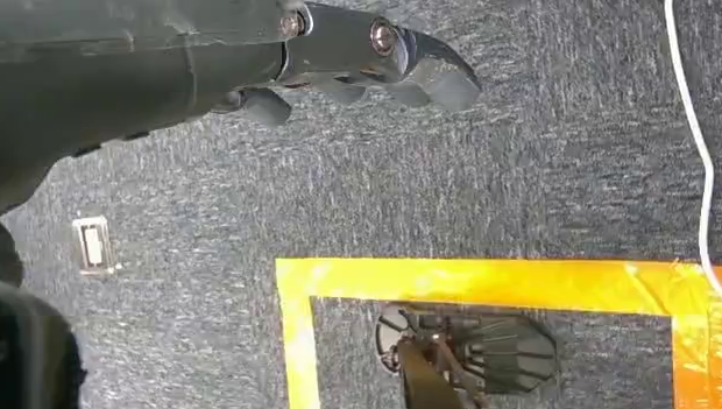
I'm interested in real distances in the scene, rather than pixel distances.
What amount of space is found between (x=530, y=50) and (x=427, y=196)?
7.52 inches

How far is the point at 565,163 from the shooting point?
1.675ft

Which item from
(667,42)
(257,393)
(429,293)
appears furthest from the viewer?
(257,393)

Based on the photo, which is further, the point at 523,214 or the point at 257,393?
the point at 257,393

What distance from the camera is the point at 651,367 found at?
49.2 cm

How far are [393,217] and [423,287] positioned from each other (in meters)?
0.092

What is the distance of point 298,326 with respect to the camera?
702mm

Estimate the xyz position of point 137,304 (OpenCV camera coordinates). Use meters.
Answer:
(-0.387, 0.174, 0.859)

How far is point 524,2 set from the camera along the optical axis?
1.662 feet

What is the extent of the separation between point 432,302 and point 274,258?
0.238 m

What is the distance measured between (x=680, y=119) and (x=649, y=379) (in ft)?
0.839

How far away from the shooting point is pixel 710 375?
0.467 m

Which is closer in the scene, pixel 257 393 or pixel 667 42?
pixel 667 42

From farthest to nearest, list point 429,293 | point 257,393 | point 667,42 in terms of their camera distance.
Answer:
point 257,393
point 429,293
point 667,42

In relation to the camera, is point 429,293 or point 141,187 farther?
point 141,187

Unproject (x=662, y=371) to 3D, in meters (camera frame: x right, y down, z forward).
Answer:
(0.296, 0.164, 0.487)

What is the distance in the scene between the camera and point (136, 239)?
0.833m

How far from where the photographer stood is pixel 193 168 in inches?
29.44

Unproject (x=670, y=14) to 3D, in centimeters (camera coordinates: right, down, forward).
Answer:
(28.0, -17.2, 44.9)

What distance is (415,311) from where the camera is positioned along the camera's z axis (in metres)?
0.589

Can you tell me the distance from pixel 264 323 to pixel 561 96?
0.500 metres

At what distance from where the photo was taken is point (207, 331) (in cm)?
78.9

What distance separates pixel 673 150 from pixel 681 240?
0.085 metres
